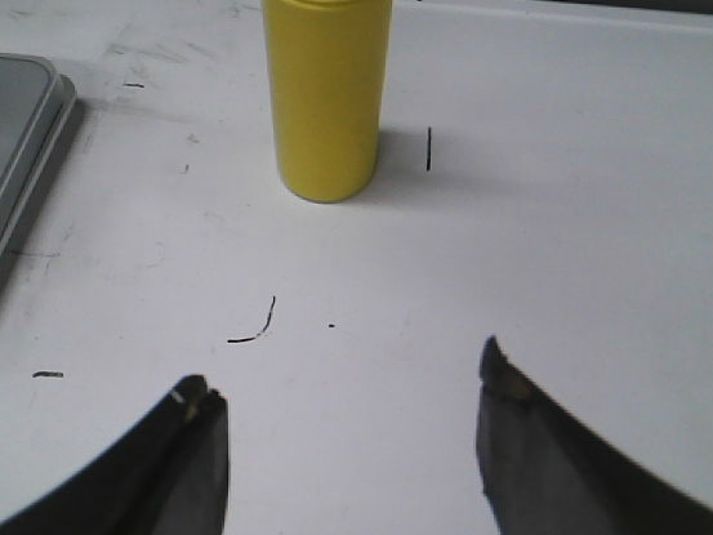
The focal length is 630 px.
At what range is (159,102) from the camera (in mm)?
429

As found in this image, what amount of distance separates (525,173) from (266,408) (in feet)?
0.73

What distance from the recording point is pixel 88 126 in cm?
41.5

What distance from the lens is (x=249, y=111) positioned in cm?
42.9

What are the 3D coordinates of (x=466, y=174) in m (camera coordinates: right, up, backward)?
(0.071, 0.060, -0.410)

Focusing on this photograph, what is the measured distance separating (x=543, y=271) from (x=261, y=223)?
0.17m

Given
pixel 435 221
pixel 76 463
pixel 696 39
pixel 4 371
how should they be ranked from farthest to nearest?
pixel 696 39
pixel 435 221
pixel 4 371
pixel 76 463

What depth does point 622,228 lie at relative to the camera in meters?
0.39

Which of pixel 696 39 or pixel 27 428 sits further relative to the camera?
pixel 696 39

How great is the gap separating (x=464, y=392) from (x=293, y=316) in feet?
0.33

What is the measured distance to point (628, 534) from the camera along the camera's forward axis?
6.6 centimetres

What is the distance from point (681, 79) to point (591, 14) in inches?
3.36

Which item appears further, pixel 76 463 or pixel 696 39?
pixel 696 39

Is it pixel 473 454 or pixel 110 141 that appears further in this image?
pixel 110 141

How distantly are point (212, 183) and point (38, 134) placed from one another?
4.08 inches

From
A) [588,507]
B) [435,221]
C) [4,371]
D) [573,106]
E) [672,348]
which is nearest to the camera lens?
[588,507]

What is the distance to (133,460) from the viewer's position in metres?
0.08

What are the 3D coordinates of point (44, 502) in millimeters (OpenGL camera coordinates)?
(-36, -27, -74)

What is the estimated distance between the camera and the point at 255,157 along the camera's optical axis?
16.05 inches

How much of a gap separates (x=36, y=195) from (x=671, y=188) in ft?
1.29

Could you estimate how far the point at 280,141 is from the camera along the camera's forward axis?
363 mm

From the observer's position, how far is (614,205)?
40.2 centimetres

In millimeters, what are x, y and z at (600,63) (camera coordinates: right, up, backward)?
(178, 149, -469)
